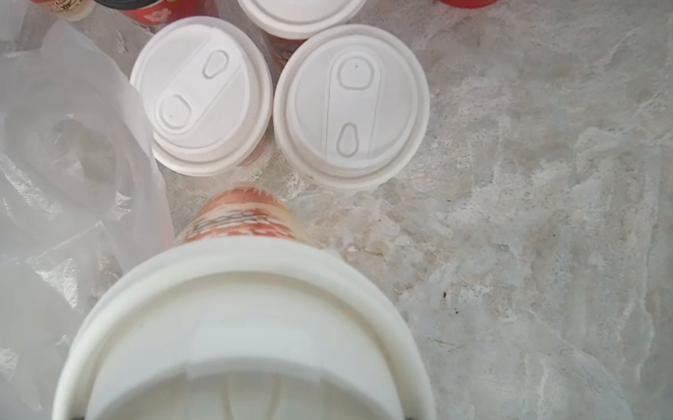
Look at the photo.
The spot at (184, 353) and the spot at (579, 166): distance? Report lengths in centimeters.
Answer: about 45.1 cm
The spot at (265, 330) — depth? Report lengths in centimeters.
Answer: about 7.4 cm
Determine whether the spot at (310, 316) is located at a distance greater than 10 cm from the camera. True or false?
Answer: false
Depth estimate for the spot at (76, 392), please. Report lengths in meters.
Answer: about 0.078 m
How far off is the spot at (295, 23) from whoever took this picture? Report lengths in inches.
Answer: about 9.6 in
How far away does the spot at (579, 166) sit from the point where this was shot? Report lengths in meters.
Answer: about 0.441 m
